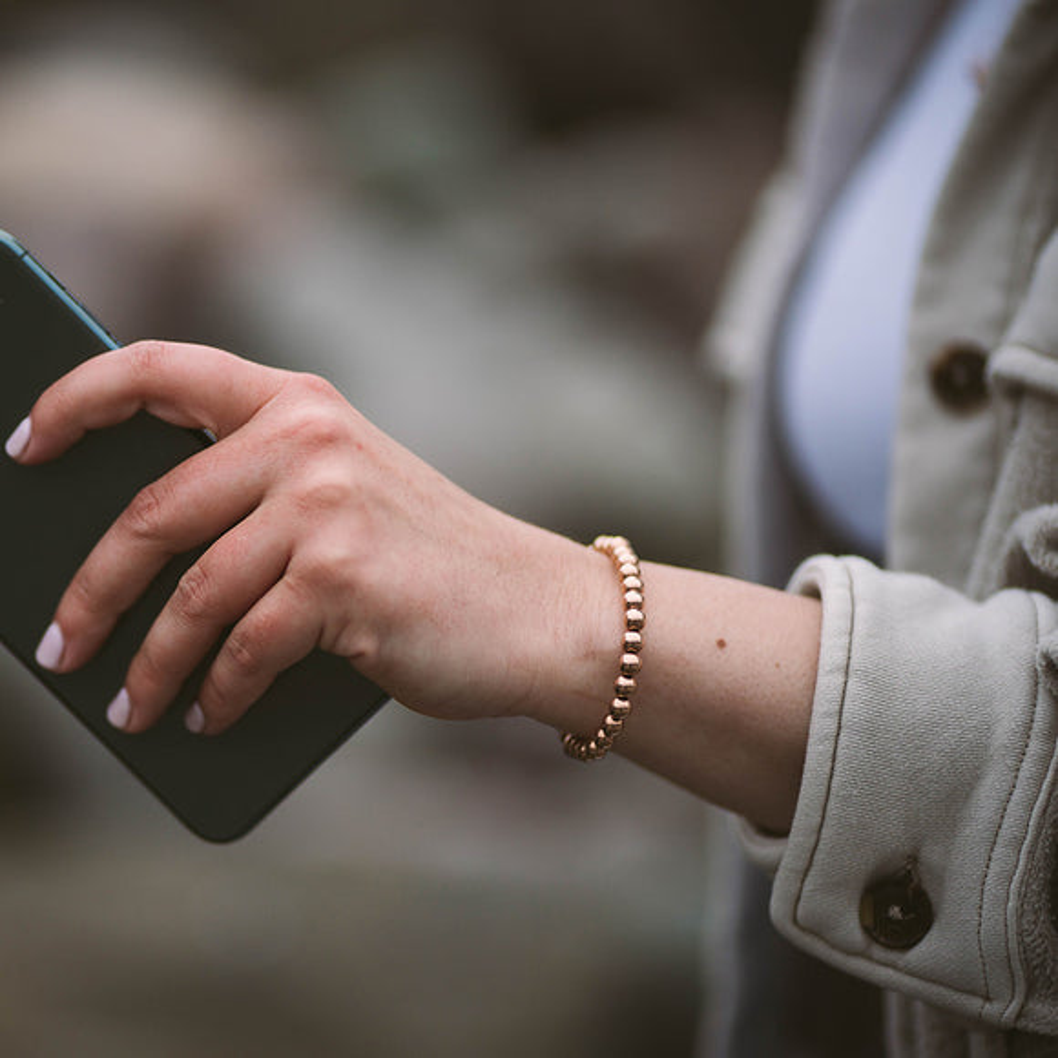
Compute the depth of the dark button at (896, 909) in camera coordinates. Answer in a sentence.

The dark button at (896, 909) sits about 36.6 centimetres away.

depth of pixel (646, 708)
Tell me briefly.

36.4 centimetres or so.

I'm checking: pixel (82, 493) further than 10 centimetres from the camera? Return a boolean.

true

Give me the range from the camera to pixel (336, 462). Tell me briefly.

Maybe 34.3 centimetres.

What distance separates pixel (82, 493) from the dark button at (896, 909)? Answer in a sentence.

My estimate is 23.0 centimetres.

